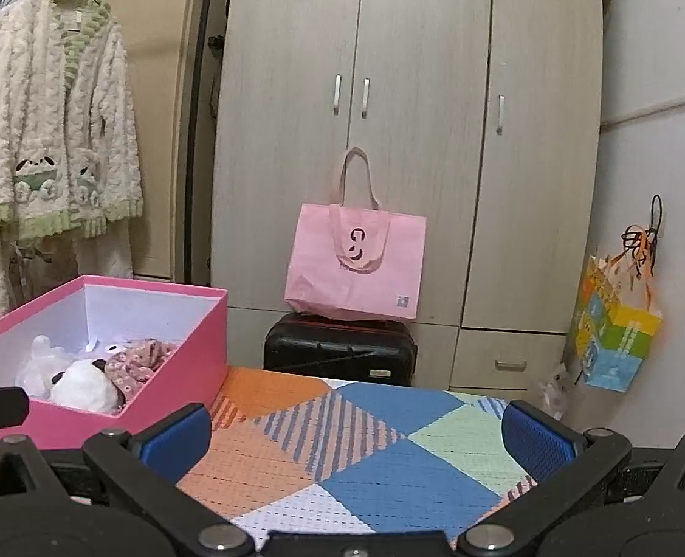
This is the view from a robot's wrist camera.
the depth at the surface at column 291, row 255? Around 1.106 meters.
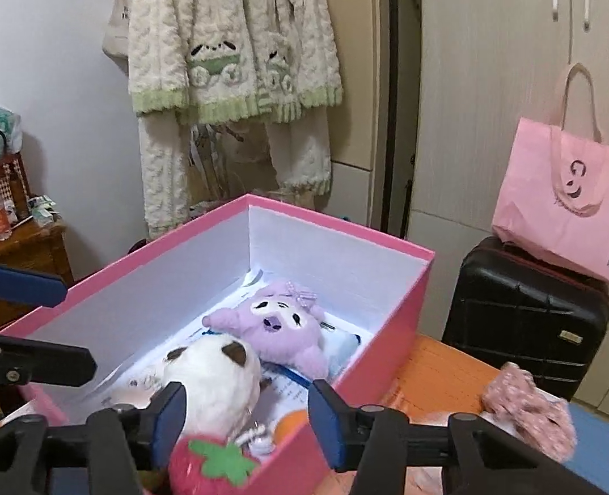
the depth at the surface at column 364, row 9? Around 1.040 meters.
